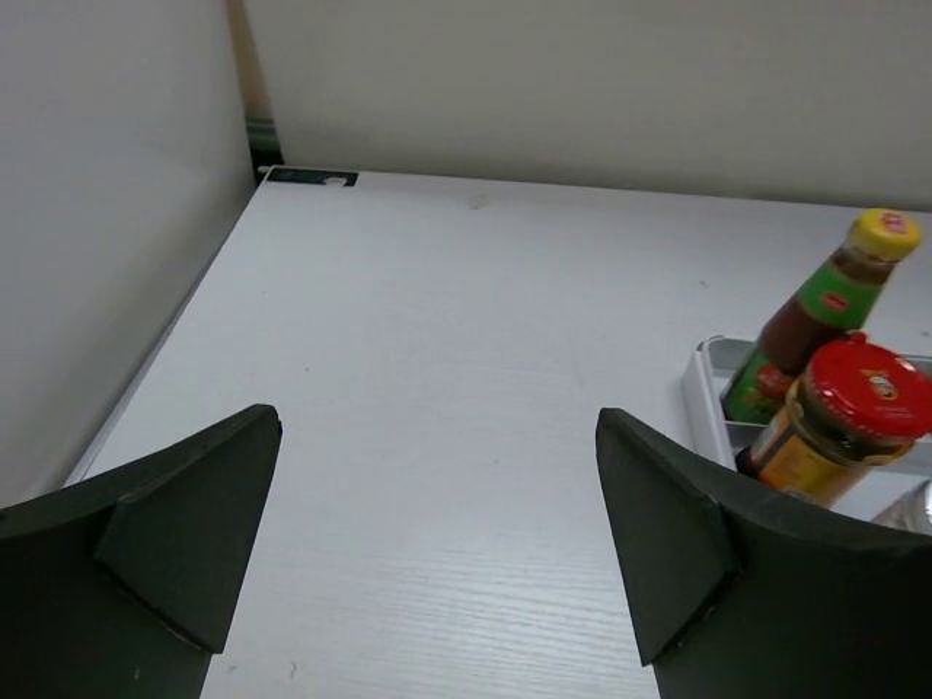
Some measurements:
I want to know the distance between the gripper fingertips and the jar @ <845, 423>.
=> It measures 26.0 cm.
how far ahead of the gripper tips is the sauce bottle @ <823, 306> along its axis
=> About 16.3 cm, forward only.
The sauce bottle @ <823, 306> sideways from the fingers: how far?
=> 23.0 cm to the right or so.
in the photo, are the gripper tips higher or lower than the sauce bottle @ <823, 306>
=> The gripper tips are lower in the photo.
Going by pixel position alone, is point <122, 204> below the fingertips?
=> No.
